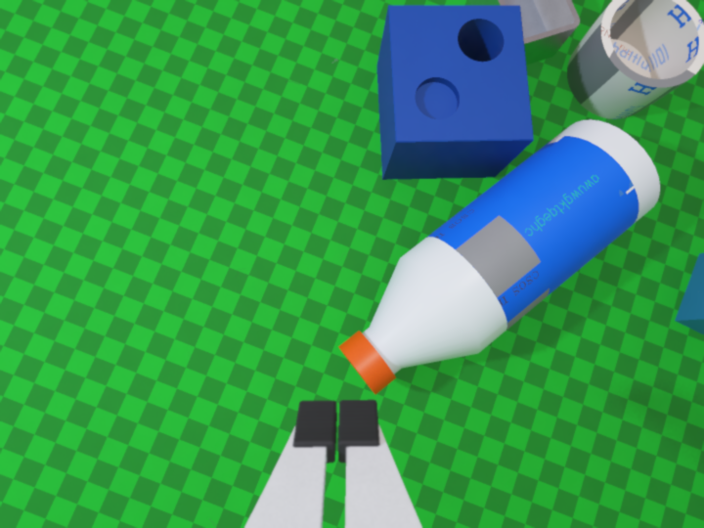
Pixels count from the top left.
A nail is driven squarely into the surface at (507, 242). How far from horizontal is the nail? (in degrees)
81°.
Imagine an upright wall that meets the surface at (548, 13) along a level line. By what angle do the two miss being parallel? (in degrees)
0°.
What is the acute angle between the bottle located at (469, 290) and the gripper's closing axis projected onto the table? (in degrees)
37°.
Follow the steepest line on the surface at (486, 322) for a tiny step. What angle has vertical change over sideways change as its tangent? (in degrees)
36°.
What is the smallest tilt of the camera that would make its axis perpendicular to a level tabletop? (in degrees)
9°.
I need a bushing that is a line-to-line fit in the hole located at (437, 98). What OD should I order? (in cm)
2.2 cm.
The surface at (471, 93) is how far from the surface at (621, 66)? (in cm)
9.3 cm.
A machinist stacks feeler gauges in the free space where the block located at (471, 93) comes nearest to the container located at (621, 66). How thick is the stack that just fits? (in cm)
5.0 cm.
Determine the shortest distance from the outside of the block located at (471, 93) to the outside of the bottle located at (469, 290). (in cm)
0.4 cm.
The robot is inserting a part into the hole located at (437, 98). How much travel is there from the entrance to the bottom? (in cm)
0.5 cm.
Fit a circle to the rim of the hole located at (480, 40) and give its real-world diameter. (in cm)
2.4 cm.
